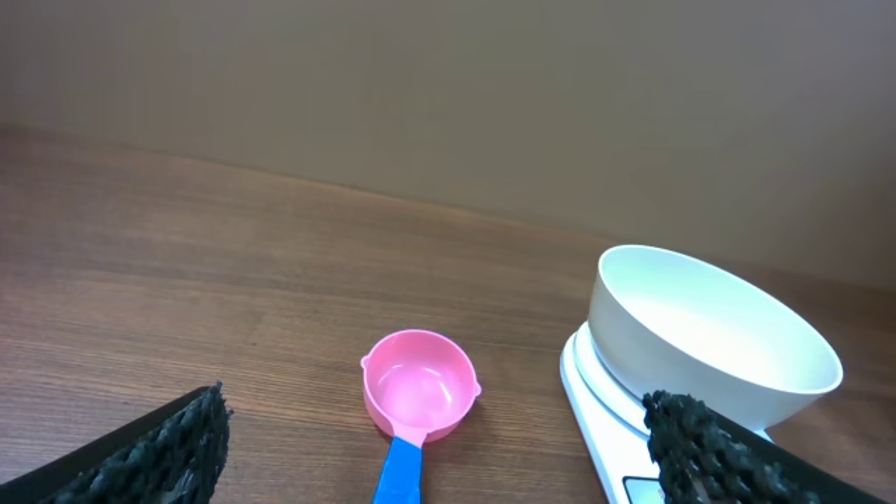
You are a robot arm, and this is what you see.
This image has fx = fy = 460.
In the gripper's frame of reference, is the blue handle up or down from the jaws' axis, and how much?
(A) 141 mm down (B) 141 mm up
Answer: A
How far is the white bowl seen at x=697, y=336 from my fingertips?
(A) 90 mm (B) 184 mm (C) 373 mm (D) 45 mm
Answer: C
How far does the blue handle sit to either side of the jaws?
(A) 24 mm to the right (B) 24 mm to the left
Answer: B
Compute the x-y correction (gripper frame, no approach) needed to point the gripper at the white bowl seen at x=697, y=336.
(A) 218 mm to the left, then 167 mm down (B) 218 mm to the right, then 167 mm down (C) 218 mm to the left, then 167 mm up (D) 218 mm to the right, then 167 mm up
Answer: B
